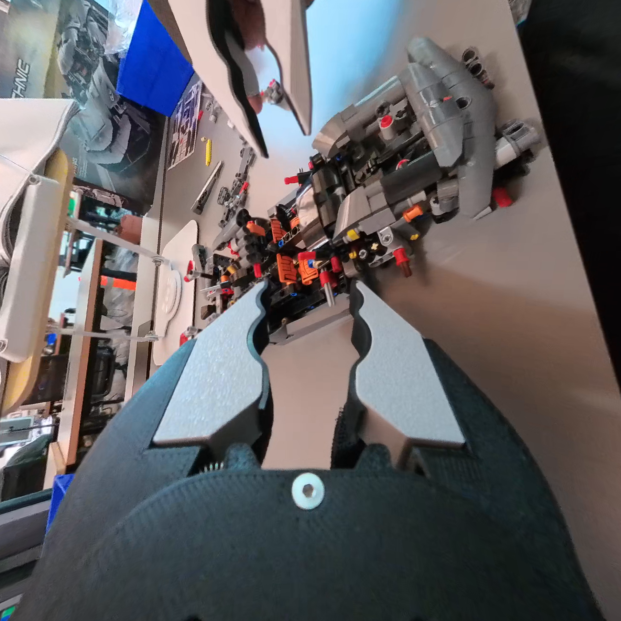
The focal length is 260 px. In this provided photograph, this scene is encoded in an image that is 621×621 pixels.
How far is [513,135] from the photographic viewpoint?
11.2cm

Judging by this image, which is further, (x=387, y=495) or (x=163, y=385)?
(x=163, y=385)

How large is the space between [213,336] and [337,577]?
7.3 centimetres

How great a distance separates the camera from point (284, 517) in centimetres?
4.6

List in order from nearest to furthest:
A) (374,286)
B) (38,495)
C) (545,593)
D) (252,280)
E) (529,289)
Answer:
(545,593), (529,289), (374,286), (252,280), (38,495)

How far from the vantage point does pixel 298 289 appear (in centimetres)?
18.3

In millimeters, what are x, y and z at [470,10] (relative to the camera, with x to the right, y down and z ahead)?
(93, -174, 151)

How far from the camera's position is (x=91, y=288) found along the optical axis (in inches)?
58.68

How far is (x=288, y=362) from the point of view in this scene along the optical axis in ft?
0.734

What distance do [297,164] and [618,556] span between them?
30.0 centimetres

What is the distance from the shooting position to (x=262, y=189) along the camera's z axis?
0.289 metres

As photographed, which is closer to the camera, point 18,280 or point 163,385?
point 163,385

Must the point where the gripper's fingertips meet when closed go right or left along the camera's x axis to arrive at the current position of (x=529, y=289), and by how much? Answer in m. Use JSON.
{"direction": "right", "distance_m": 0.098}

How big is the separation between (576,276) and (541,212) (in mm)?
32

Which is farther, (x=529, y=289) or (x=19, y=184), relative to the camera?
(x=19, y=184)

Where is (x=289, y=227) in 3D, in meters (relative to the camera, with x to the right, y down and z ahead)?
(-0.016, -0.063, 0.200)

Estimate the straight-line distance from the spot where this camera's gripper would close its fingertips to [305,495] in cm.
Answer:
11.2

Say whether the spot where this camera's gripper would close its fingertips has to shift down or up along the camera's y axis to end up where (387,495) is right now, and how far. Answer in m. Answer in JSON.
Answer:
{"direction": "down", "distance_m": 0.050}

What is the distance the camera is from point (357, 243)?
152 millimetres

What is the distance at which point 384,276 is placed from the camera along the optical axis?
16.9 centimetres

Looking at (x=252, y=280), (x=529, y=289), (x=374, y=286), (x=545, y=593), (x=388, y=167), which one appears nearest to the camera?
(x=545, y=593)

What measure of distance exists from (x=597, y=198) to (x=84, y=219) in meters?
5.190

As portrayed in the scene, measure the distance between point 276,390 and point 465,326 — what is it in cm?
16.0

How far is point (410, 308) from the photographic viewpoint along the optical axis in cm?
15.5

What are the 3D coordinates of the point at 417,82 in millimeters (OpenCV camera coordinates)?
(51, -108, 123)

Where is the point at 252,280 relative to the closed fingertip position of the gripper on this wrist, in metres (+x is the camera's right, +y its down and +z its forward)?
(-0.046, -0.008, 0.056)

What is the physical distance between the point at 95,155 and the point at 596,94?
0.769m
